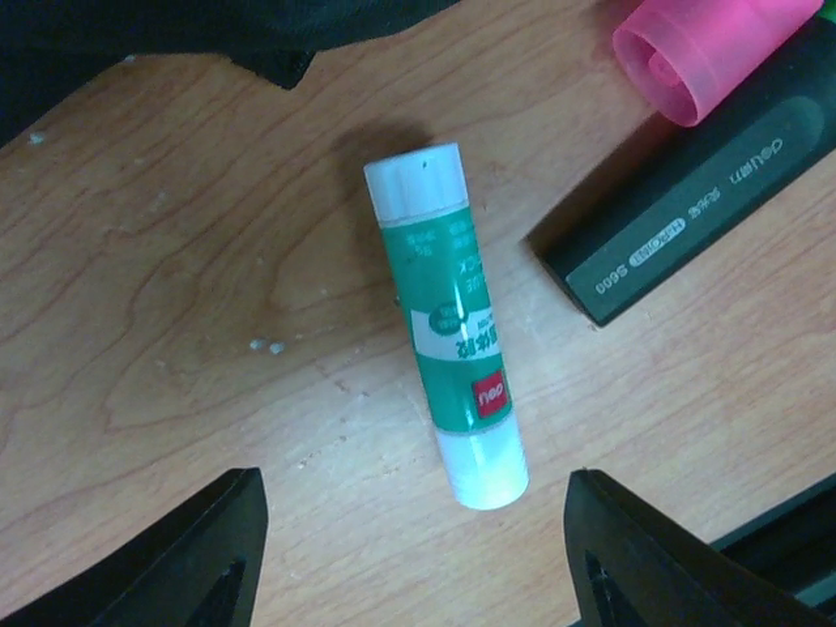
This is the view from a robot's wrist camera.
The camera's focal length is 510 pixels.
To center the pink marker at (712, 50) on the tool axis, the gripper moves 2.3 inches to the right and 3.0 inches up.
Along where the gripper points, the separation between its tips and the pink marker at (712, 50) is 1.6 inches.
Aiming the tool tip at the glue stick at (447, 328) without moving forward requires 0.2 inches to the right and 1.0 inches up.
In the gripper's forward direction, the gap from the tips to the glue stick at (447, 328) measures 0.9 inches.
